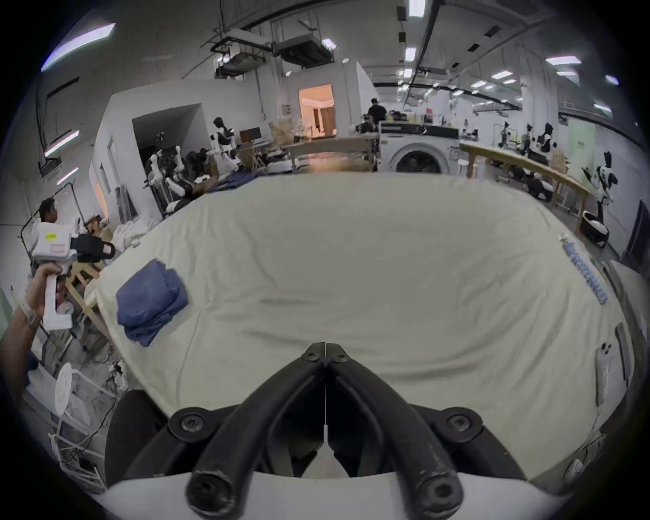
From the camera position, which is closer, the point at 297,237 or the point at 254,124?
the point at 297,237

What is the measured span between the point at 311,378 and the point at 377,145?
1.612 metres

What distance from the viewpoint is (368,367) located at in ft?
0.658

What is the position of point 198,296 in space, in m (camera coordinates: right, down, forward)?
(-0.251, 0.071, 0.323)

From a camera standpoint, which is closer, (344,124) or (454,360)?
(454,360)

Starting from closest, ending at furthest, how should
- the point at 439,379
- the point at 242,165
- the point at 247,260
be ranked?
the point at 439,379 < the point at 247,260 < the point at 242,165

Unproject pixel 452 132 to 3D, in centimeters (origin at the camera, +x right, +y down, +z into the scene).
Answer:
(86.4, -86.7, 92.5)

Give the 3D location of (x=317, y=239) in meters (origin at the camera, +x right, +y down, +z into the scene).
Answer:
(-0.018, -0.047, 0.432)

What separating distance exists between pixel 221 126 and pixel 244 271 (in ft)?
12.855

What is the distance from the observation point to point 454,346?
19.8 centimetres

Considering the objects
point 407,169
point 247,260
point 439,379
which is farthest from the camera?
point 407,169

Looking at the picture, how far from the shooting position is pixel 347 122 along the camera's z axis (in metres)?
4.889

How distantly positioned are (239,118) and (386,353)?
6.163 m

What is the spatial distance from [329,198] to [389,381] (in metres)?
0.572

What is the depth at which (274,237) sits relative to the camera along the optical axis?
0.461 metres

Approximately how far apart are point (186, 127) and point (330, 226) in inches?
229.83

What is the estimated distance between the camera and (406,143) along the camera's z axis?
43.12 inches

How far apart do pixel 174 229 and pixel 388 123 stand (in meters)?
1.409

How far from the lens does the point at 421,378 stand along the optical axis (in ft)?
0.582

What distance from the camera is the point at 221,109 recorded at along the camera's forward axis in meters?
3.530

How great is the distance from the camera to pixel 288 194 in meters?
0.732

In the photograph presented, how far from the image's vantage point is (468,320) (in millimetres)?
222
